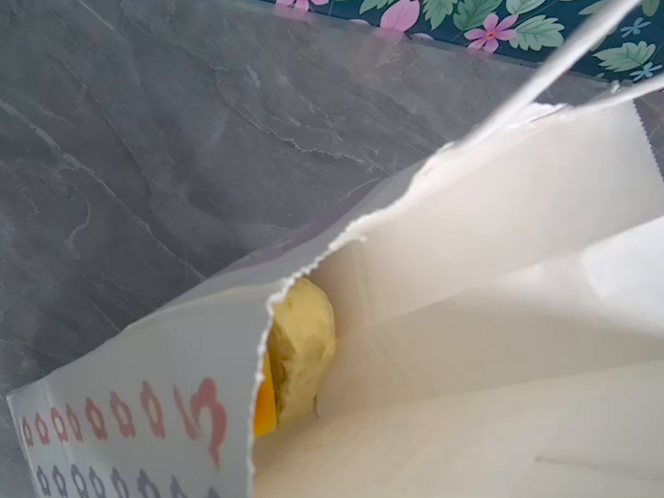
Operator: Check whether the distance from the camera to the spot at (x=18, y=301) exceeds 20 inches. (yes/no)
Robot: No.
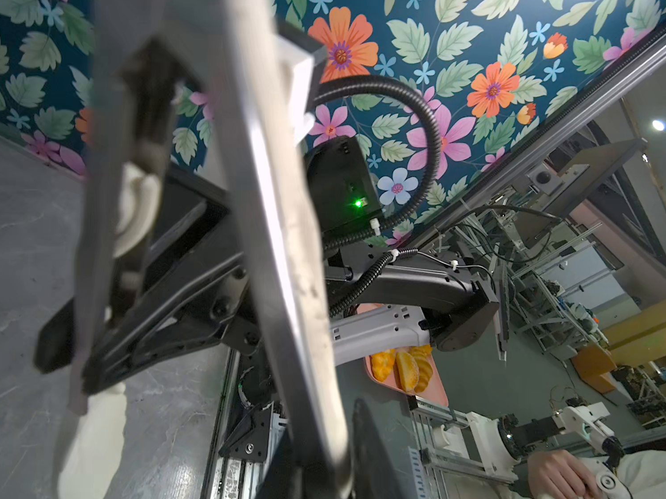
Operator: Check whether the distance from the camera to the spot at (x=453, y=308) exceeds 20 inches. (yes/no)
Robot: No.
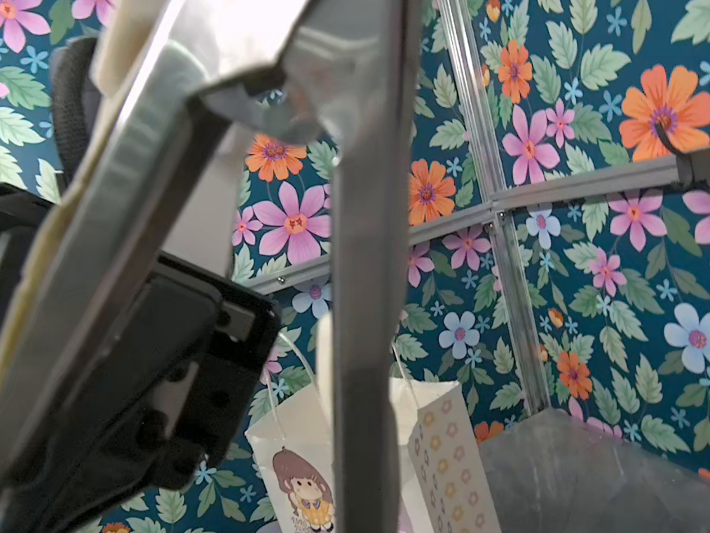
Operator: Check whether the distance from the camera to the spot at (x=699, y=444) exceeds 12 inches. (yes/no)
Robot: Yes.
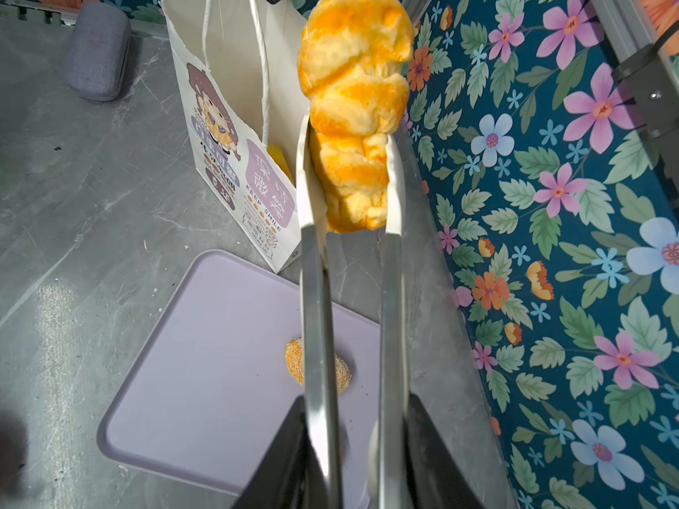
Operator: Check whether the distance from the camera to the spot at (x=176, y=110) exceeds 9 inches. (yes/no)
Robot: Yes.
